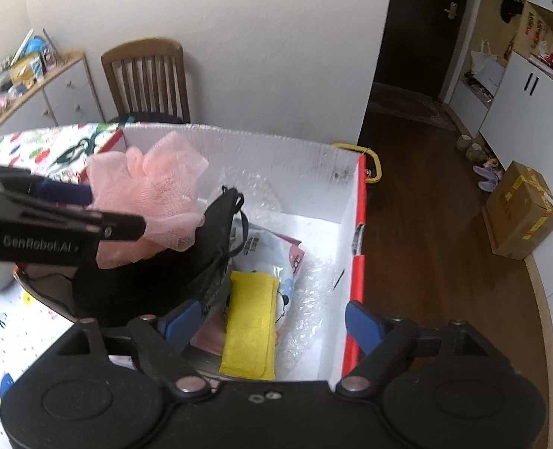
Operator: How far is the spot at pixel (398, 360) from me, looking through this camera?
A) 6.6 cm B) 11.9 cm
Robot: A
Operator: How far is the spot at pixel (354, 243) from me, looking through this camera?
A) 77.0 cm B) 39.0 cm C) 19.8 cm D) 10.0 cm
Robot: C
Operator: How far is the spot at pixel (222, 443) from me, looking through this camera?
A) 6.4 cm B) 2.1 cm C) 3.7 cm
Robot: C
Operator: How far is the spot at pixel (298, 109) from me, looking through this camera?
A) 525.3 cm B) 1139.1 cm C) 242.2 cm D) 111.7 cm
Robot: D
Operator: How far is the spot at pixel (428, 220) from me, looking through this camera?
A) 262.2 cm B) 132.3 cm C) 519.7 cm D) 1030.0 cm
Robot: B
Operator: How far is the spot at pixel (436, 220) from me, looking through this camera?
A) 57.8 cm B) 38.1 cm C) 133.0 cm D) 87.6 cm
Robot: C
